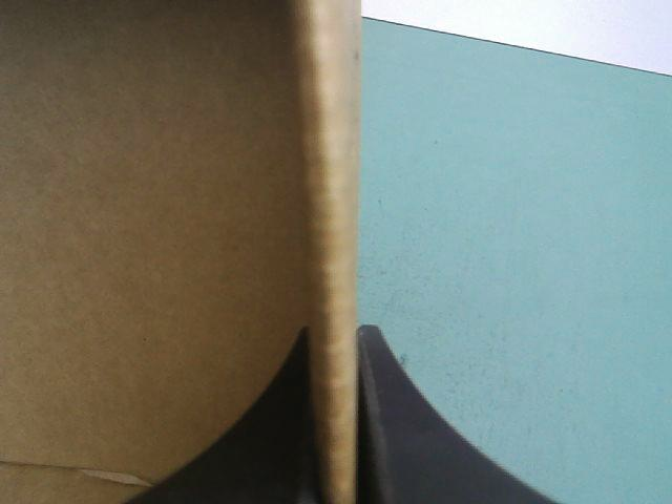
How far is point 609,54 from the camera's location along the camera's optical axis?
1.854 feet

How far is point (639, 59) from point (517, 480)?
624 mm

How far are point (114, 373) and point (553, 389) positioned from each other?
374 mm

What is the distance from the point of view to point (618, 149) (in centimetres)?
52.1

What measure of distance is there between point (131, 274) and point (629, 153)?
513 mm

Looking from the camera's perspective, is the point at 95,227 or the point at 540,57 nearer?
the point at 95,227

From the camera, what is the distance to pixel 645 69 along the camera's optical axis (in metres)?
0.561

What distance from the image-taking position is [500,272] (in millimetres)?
467

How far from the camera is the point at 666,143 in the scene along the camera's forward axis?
1.733 ft

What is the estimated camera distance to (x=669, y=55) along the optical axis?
57.0 cm

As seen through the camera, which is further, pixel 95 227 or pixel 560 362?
pixel 560 362

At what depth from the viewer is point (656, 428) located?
16.76 inches

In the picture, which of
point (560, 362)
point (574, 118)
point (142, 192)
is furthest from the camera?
point (574, 118)

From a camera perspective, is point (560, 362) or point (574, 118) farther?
point (574, 118)

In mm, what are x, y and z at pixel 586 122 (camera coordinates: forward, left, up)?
(530, -255, 107)

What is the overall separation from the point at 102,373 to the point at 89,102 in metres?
0.086

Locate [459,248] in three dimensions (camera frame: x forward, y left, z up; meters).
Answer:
(0.473, -0.114, -0.019)

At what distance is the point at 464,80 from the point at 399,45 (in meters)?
0.078

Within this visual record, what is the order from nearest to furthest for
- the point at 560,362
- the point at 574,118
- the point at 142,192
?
the point at 142,192 < the point at 560,362 < the point at 574,118

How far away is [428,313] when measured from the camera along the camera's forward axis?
44.9 centimetres

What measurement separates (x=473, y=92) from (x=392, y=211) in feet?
0.530

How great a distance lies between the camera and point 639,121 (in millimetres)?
536

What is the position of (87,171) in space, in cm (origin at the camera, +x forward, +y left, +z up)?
(15.3, 7.2, 1.6)
